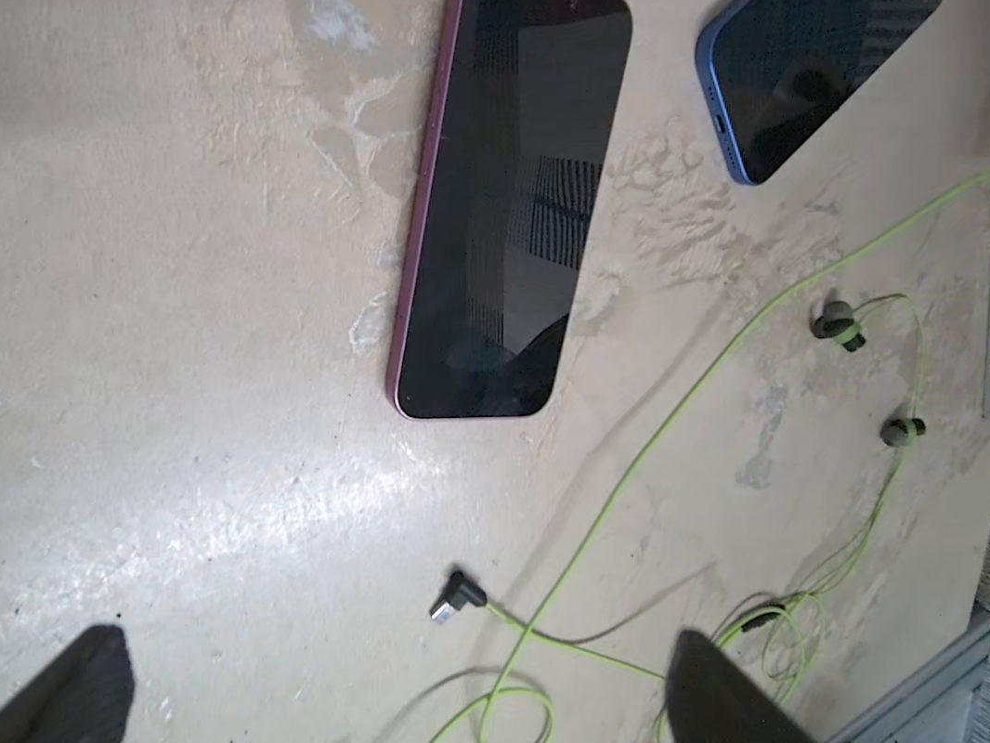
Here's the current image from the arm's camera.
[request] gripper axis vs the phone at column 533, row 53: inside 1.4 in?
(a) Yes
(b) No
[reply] b
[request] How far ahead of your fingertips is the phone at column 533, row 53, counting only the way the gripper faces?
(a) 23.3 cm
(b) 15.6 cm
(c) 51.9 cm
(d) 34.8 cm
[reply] b
